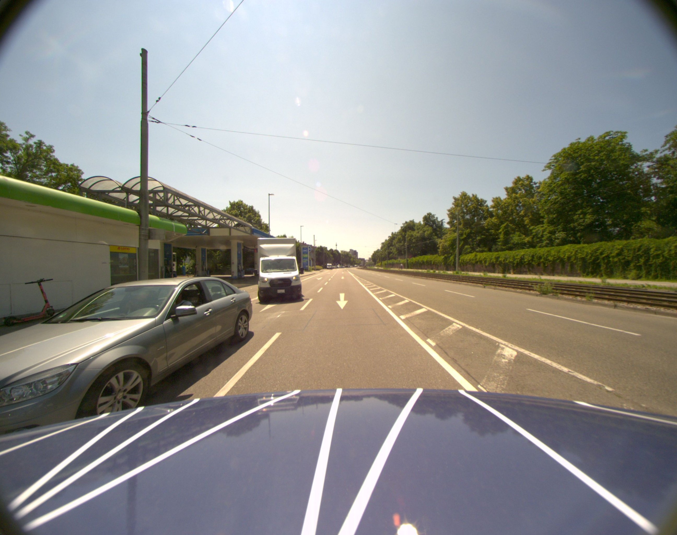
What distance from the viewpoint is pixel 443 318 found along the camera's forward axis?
7.18 m

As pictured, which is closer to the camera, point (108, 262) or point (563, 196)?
point (108, 262)

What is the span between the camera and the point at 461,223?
46267 mm

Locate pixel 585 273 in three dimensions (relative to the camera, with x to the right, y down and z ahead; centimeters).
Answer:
(2140, 27, 2073)

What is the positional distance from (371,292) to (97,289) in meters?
12.6

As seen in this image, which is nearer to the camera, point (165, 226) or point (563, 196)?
point (165, 226)

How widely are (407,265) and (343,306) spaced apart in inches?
2624

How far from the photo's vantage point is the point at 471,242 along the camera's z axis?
4192cm

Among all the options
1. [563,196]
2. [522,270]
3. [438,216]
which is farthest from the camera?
[438,216]

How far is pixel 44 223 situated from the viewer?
7.87 meters

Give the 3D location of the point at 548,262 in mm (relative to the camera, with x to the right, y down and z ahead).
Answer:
(21338, -782, 24362)

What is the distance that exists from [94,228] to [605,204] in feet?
132

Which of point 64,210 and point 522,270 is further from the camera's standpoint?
point 522,270

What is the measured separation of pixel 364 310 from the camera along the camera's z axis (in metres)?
8.78

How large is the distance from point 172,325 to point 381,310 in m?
6.60

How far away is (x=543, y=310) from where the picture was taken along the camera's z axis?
27.1ft

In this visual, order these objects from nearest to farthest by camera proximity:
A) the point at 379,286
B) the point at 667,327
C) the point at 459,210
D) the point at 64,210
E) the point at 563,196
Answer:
the point at 667,327
the point at 64,210
the point at 379,286
the point at 563,196
the point at 459,210

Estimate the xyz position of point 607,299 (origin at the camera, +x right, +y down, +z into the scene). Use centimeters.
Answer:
(1217, 133, 1080)

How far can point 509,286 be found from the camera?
1703cm

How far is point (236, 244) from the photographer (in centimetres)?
2842

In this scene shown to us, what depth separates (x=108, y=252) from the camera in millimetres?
10063

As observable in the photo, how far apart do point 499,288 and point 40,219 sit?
2211 cm

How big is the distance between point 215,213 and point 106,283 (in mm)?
8791
